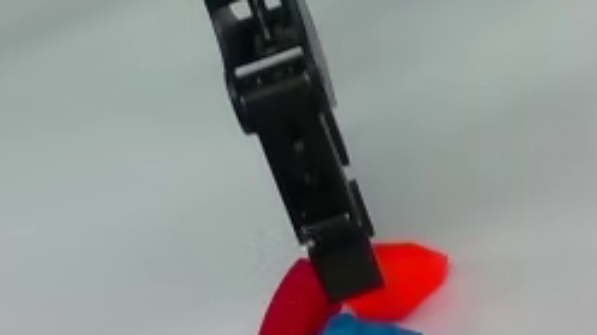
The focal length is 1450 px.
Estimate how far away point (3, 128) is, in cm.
64.6
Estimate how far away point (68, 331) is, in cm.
50.5
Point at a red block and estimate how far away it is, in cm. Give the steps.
Location: (412, 268)
Endpoints: (382, 318), (417, 247)
Apparent span = √((417 - 382)² + (318 - 247)²) = 79 px
Actual span ≈ 2.5 cm
Distance = focal length · actual span / apparent span = 1450 · 2.5 / 79 = 45.9 cm
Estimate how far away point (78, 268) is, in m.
0.537
